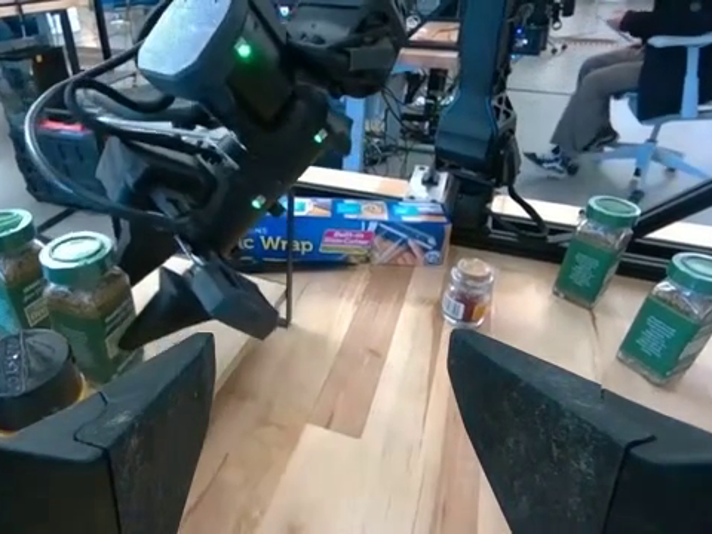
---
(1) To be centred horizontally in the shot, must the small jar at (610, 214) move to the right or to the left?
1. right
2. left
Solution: 2
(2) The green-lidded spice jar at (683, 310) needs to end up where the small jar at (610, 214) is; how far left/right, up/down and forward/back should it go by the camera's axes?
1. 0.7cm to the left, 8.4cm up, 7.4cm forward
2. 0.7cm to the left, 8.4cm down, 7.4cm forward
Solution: 1
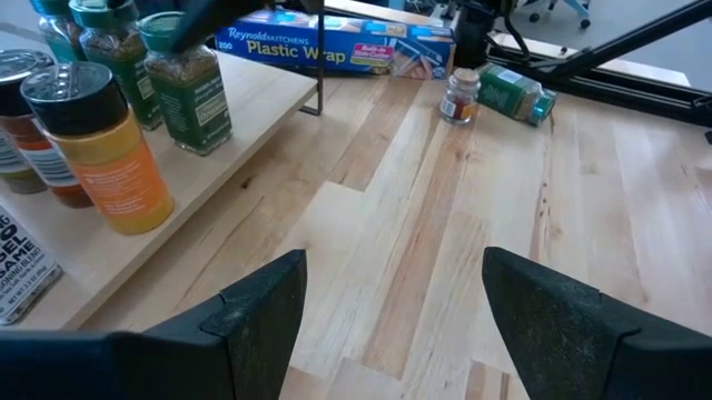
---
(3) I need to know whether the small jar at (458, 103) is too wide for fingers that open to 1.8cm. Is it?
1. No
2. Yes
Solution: 2
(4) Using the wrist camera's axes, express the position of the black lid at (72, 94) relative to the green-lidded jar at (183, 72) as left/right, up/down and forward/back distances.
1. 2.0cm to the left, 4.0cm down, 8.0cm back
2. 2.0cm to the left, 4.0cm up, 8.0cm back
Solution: 1
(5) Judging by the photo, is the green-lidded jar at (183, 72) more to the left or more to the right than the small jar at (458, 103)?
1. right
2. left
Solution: 2
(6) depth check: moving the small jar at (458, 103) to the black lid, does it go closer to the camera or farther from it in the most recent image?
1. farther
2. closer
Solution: 2
